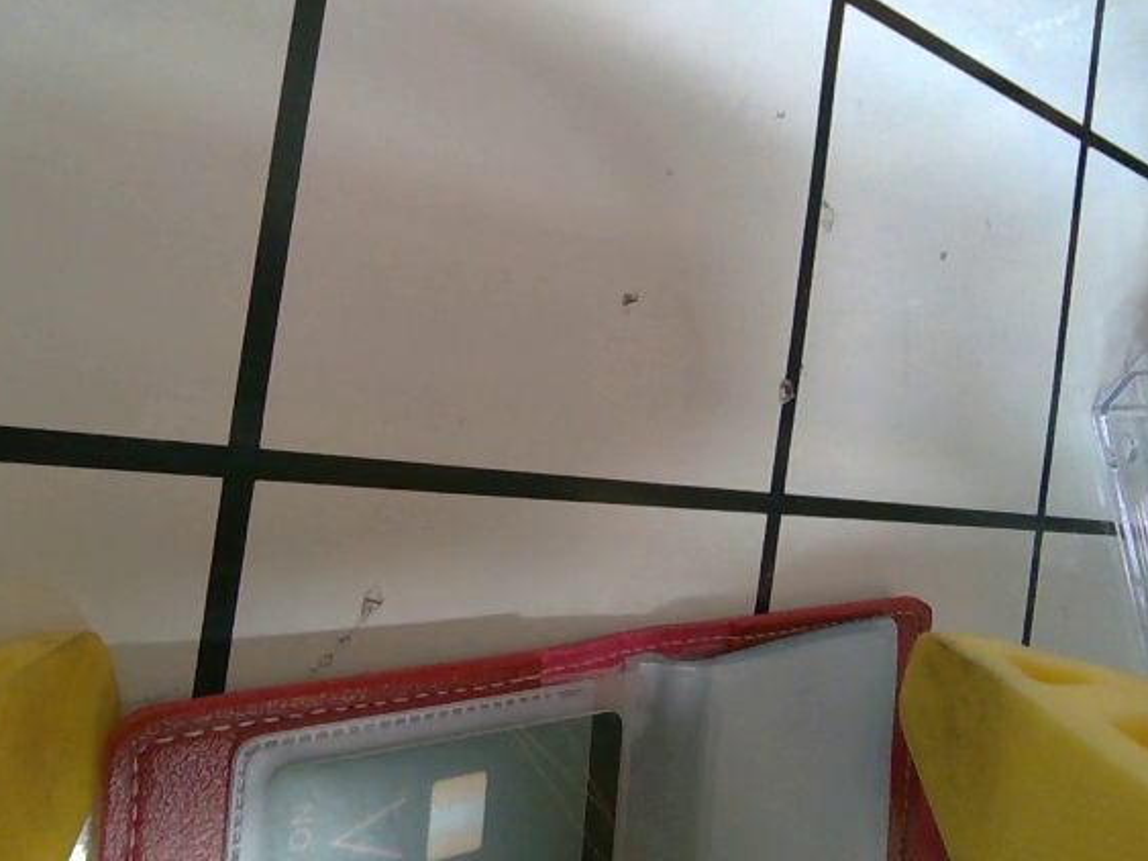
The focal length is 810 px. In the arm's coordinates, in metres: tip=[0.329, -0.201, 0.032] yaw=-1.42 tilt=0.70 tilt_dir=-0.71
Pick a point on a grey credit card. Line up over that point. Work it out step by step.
Grey credit card: at (439, 802)
Where the gripper would land: (413, 613)
Offset right in the picture ≈ 0.002 m
Offset up in the picture ≈ -0.026 m
Picture right, in the arm's axes = (cos(yaw), sin(yaw)) = (cos(-1.42), sin(-1.42)) = (0.150, -0.989)
Picture up, in the arm's axes = (-sin(yaw), cos(yaw)) = (0.989, 0.150)
Move = offset right × picture right + offset up × picture up = 0.002 × (0.150, -0.989) + (-0.026) × (0.989, 0.150) = (-0.025, -0.006) m
New position = tip + move = (0.329, -0.201) + (-0.025, -0.006) = (0.304, -0.207) m
Distance to move = √((-0.025)² + (-0.006)²) = 0.026 m
Lined up already (within 0.02 m)? 0.026 ≥ 0.02, so no
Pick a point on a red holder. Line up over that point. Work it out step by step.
Red holder: at (459, 694)
Where the gripper would land: (413, 613)
Offset right in the picture ≈ 0.006 m
Offset up in the picture ≈ -0.012 m
Picture right, in the arm's axes = (cos(yaw), sin(yaw)) = (cos(-1.42), sin(-1.42)) = (0.150, -0.989)
Picture up, in the arm's axes = (-sin(yaw), cos(yaw)) = (0.989, 0.150)
Move = offset right × picture right + offset up × picture up = 0.006 × (0.150, -0.989) + (-0.012) × (0.989, 0.150) = (-0.011, -0.008) m
New position = tip + move = (0.329, -0.201) + (-0.011, -0.008) = (0.318, -0.209) m
Distance to move = √((-0.011)² + (-0.008)²) = 0.014 m
Lined up already (within 0.02 m)? 0.014 < 0.02, so yes
